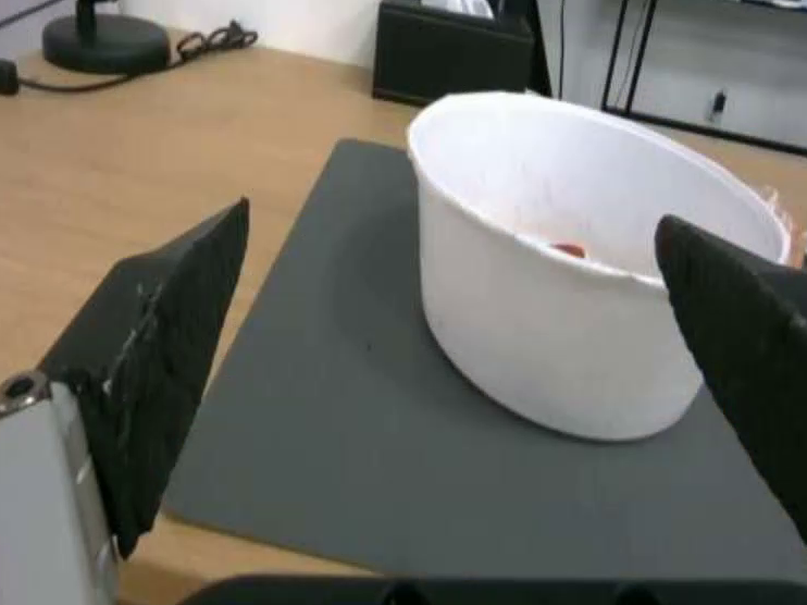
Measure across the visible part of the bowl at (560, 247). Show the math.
True span ≈ 21.3 cm
Edge pixels: (472, 381), (641, 128)
Span in the image = √((641 − 472)² + (381 − 128)²) = 304 px
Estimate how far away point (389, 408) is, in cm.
31.0
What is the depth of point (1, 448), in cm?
6.7
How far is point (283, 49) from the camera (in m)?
0.827
